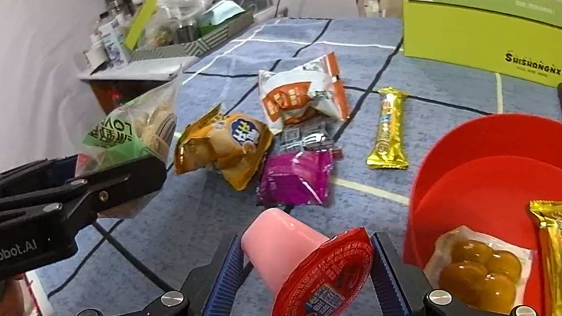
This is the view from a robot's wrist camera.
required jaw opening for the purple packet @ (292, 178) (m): 0.056
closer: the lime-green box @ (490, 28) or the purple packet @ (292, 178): purple packet
